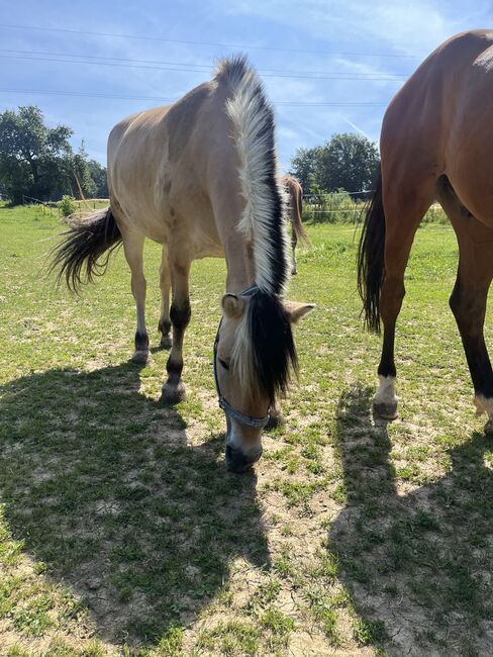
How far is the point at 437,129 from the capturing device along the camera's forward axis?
8.75 feet

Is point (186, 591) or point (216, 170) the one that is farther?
point (216, 170)

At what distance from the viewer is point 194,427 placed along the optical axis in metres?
3.11

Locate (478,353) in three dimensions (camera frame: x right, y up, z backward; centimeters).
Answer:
(159, -17, -293)

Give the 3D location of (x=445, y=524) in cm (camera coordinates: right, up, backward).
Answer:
(99, -97, -213)

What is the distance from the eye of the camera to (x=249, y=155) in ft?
8.08

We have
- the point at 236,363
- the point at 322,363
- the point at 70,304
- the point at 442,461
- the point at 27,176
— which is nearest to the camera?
the point at 236,363

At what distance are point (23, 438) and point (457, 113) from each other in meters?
3.41

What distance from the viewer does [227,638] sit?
152 cm

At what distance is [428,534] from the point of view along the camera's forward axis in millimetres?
2059

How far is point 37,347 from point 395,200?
12.8ft

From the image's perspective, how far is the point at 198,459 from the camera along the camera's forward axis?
270cm

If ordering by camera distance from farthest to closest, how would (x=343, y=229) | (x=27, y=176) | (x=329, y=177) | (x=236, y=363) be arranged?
(x=329, y=177), (x=27, y=176), (x=343, y=229), (x=236, y=363)

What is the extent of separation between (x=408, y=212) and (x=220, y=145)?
133 cm

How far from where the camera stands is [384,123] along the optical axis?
119 inches

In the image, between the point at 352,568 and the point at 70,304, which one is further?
the point at 70,304

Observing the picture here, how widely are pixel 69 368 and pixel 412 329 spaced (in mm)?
3951

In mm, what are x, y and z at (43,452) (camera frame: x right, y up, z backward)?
(-1297, -792, -2734)

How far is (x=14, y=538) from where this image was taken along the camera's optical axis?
6.55ft

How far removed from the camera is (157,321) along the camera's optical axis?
5699mm

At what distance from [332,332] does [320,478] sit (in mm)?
2945

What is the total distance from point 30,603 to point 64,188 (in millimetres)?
55313

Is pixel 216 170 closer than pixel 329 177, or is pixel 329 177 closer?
pixel 216 170
